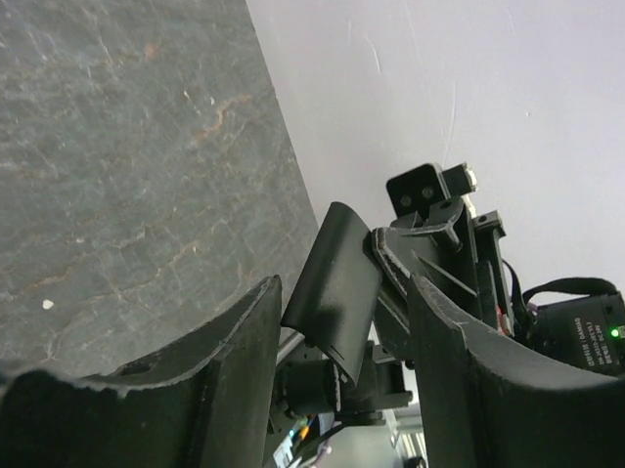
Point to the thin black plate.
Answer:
x=338, y=282
